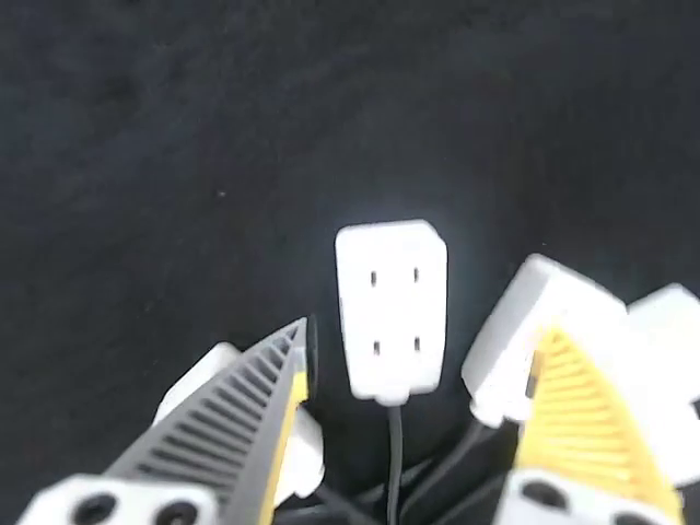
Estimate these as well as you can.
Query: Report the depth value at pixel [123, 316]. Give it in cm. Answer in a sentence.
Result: Pixel [123, 316] sits about 15.0 centimeters away.
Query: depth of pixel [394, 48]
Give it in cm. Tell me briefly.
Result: Estimated at 13.2 centimeters.
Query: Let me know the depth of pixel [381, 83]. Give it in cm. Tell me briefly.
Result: Around 13.5 centimeters.
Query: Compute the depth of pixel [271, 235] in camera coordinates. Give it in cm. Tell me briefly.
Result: Maybe 14.6 centimeters.
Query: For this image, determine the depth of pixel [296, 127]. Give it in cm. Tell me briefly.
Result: Around 13.6 centimeters.
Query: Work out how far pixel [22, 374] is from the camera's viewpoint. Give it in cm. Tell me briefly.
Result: Around 15.3 centimeters.
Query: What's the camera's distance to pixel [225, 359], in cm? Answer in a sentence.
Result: I'd say 15.5 centimeters.
